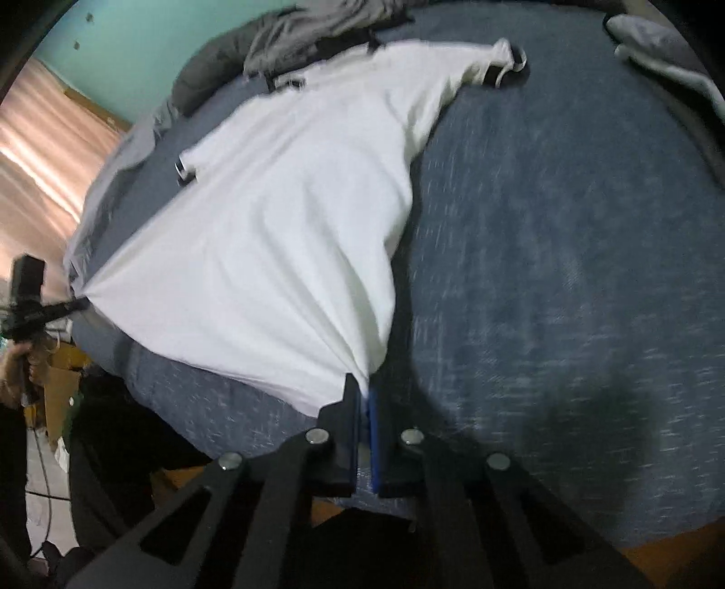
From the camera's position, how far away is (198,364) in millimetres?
201

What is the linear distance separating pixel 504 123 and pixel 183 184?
0.523 metres

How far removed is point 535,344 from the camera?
0.380ft

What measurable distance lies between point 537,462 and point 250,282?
0.217 m

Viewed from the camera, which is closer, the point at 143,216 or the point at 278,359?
the point at 278,359

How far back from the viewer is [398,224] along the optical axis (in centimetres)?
17.2

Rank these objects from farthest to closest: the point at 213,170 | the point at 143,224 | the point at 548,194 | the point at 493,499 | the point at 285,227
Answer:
1. the point at 143,224
2. the point at 213,170
3. the point at 285,227
4. the point at 548,194
5. the point at 493,499

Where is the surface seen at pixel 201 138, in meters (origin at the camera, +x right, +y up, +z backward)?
(-0.399, 0.431, -0.511)

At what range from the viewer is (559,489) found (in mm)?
81

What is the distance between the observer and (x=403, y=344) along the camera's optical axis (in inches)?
5.89

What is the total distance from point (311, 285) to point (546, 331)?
138 mm

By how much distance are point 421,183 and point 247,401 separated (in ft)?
0.673

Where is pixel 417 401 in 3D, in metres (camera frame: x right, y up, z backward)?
(0.029, -0.046, -0.134)

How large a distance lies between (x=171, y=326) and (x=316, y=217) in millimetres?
181

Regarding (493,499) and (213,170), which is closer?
(493,499)

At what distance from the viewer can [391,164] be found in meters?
0.195

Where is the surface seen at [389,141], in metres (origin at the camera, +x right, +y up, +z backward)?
(0.024, 0.146, -0.207)

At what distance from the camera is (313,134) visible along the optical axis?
0.264 metres

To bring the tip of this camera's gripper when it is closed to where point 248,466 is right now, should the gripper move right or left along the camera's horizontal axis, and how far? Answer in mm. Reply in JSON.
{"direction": "left", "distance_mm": 34}

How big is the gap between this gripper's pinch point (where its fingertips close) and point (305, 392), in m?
0.041

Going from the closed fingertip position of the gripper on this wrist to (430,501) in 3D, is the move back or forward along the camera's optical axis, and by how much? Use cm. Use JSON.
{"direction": "back", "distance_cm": 7.8}

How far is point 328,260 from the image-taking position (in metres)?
0.175

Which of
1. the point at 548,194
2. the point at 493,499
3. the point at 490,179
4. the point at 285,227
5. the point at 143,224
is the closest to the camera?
the point at 493,499

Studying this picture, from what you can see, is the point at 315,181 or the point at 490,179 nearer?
the point at 490,179

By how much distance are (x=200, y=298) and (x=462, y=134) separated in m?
0.276

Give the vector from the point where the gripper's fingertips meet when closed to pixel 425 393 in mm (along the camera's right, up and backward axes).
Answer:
(31, -6, -4)

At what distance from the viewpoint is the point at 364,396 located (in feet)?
0.372
